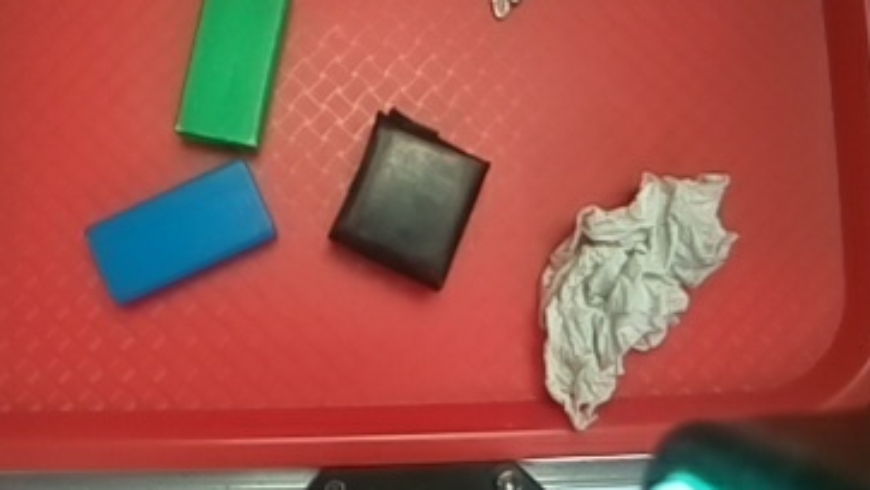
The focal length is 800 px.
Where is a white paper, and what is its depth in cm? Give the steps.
Pixel: (618, 284)
Edges: (546, 373), (698, 178)
Size in pixels = sqrt((698 - 546)^2 + (373 - 178)^2) = 247 px
True size: about 9.0 cm
Depth = focal length * true size / size in pixels = 800 * 9.0 / 247 = 29.1 cm
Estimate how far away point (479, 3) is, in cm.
29.6
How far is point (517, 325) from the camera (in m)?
0.292
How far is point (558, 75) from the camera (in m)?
0.296
